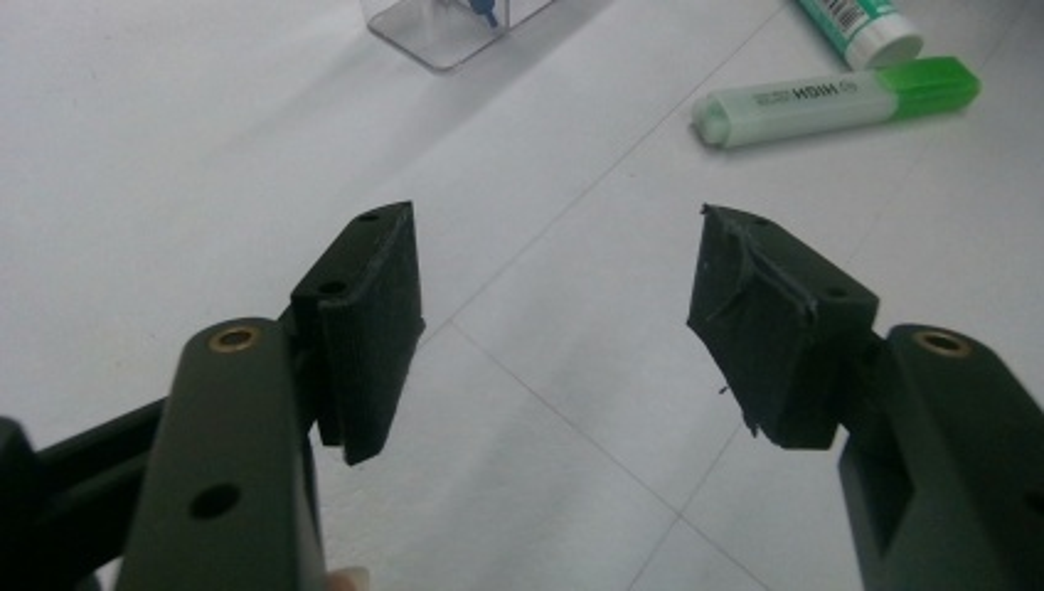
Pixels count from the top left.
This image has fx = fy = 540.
How much is the width of the highlighter located at [784, 109]?
21 mm.
Quick question, how long is the highlighter located at [784, 109]?
120 mm.
